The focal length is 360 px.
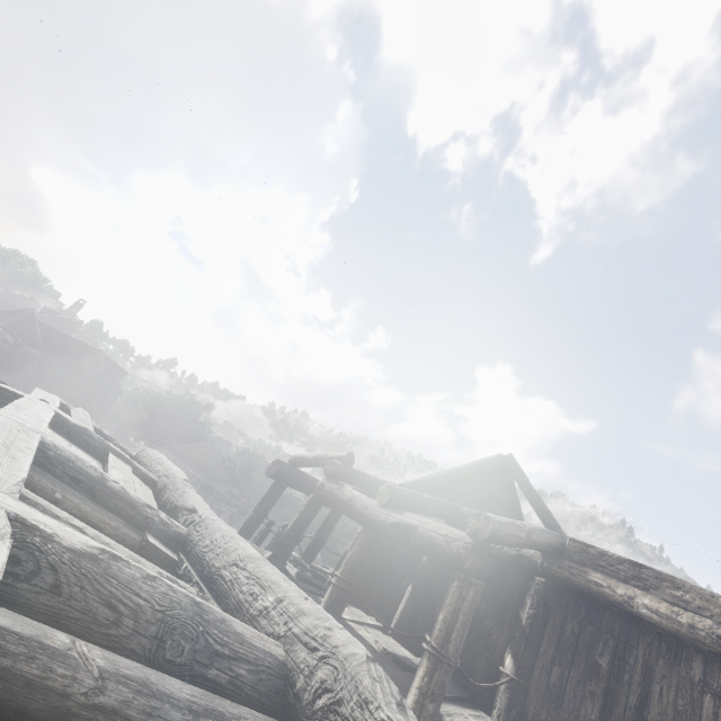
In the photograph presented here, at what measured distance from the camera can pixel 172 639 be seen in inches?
69.3

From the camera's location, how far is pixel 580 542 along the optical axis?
6.43 meters

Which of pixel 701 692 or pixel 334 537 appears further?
pixel 334 537

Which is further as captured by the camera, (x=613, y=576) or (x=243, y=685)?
(x=613, y=576)

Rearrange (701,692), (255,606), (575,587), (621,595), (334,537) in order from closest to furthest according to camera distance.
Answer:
(255,606) < (701,692) < (621,595) < (575,587) < (334,537)

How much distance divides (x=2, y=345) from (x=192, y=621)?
40490mm

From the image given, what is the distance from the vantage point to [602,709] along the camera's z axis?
5082mm

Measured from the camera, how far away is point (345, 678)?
201cm

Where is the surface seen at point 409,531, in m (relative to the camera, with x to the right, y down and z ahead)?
(0.86, 2.99, 6.31)

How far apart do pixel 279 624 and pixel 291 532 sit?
21.3 ft

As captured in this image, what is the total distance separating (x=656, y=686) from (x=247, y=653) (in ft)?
20.1

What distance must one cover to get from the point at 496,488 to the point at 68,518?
44.9 ft

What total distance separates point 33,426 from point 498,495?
14005 mm

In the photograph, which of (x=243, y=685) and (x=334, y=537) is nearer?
(x=243, y=685)

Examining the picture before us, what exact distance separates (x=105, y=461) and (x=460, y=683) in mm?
6921

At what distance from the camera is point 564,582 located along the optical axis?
6172mm

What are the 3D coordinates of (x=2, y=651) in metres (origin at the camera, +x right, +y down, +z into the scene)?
(-1.18, 0.96, 1.19)

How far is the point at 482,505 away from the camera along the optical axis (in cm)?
1303

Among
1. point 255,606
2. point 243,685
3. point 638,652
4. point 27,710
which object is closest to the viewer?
point 27,710

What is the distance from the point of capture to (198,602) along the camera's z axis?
199 centimetres

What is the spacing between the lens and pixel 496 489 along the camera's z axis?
13586 mm

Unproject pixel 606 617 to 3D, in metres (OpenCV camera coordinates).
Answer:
(3.85, 4.03, 5.64)

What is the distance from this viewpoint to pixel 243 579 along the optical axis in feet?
9.74
